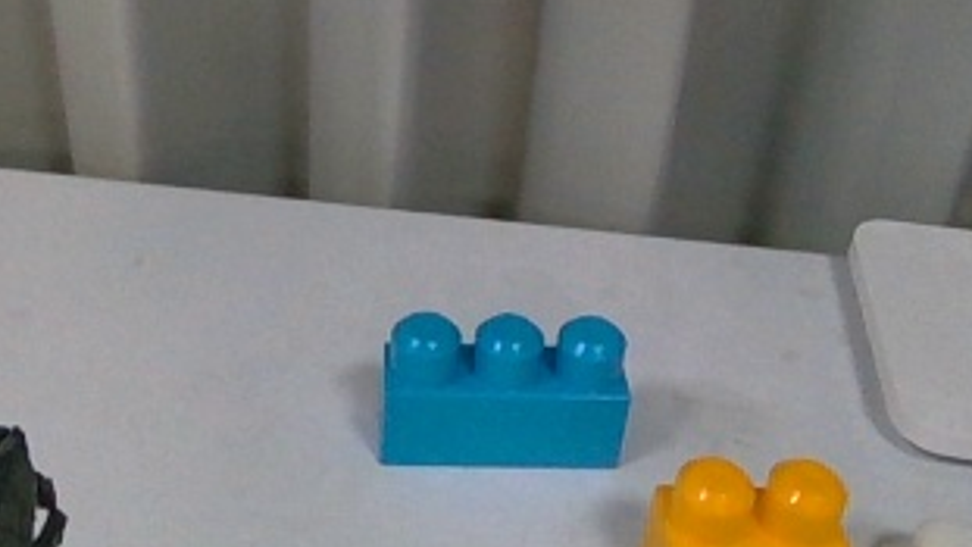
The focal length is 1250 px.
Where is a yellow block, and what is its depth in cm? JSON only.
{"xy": [754, 542], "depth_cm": 42.5}
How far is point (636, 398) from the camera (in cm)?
55.1
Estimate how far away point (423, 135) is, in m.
0.718
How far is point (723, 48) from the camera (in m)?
0.684
